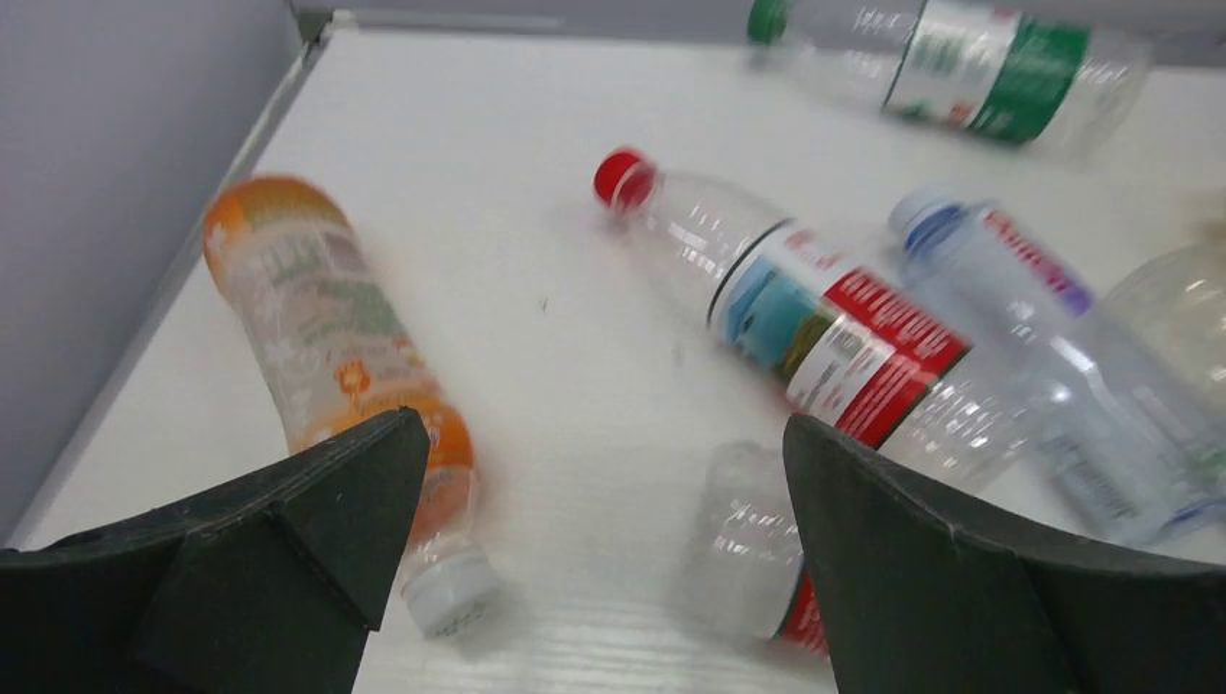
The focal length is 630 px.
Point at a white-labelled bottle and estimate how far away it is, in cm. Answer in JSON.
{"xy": [866, 360], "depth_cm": 23.5}
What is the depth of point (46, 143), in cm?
28.8
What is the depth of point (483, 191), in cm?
36.7
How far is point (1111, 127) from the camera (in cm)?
36.5
